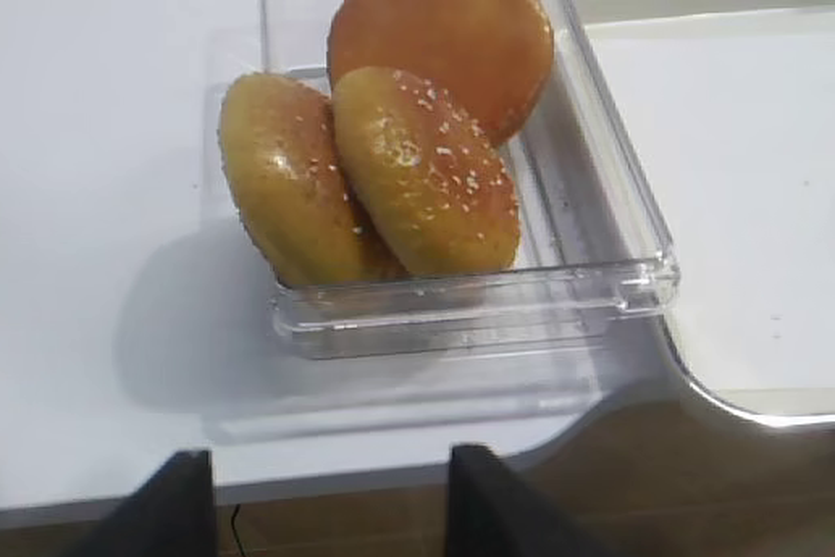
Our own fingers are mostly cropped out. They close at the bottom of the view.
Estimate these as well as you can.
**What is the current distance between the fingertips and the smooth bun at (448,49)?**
The smooth bun at (448,49) is 273 millimeters away.

